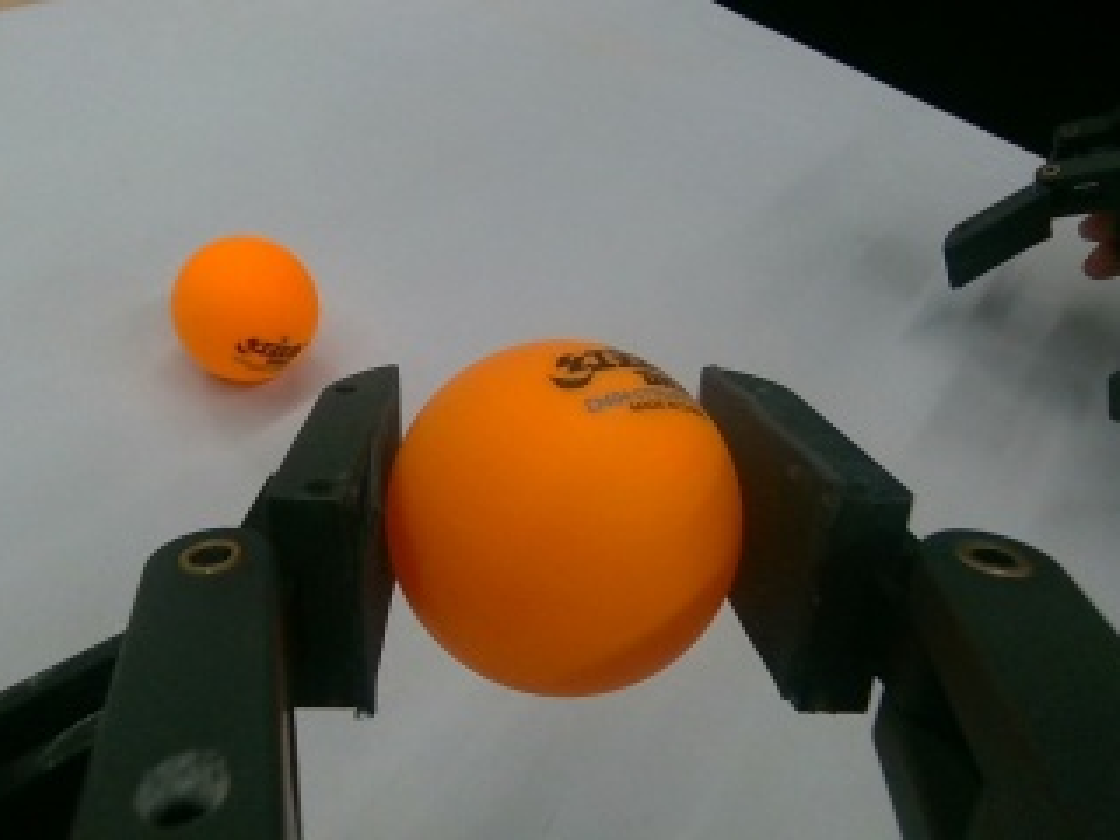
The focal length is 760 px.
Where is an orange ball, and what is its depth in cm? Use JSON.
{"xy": [565, 516], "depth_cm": 7.9}
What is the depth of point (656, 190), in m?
0.333
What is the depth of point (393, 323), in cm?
25.0
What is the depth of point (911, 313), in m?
0.311
